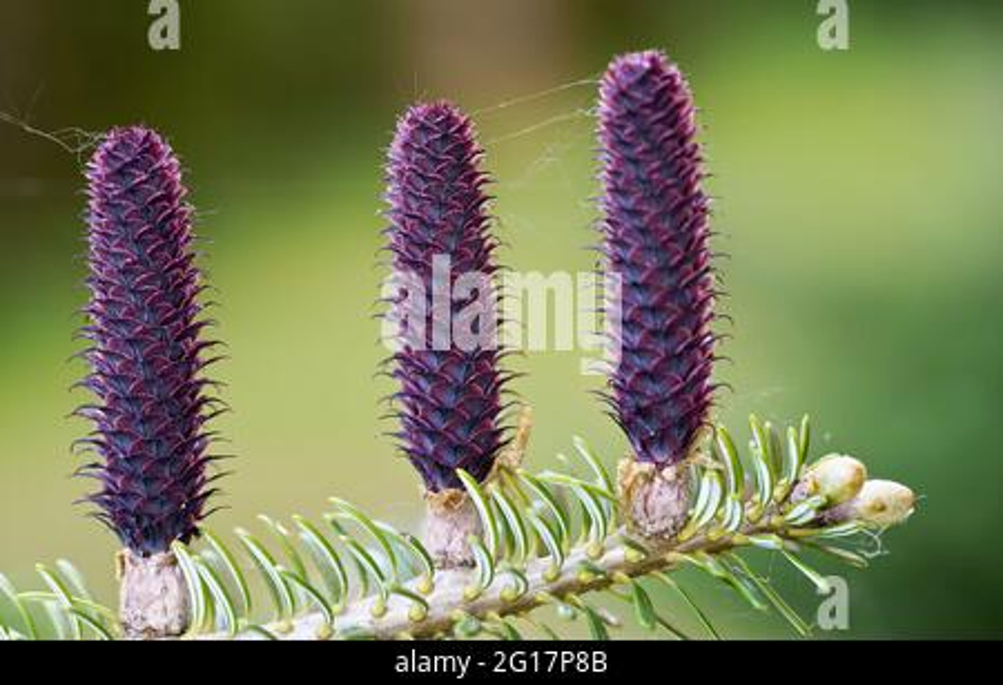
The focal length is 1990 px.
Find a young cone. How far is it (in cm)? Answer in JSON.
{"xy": [145, 373], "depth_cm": 20.9}
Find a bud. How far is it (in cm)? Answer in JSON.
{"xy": [832, 480], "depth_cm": 21.8}
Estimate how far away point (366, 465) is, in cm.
27.9
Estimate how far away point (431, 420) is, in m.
0.213
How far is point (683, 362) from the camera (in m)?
0.214
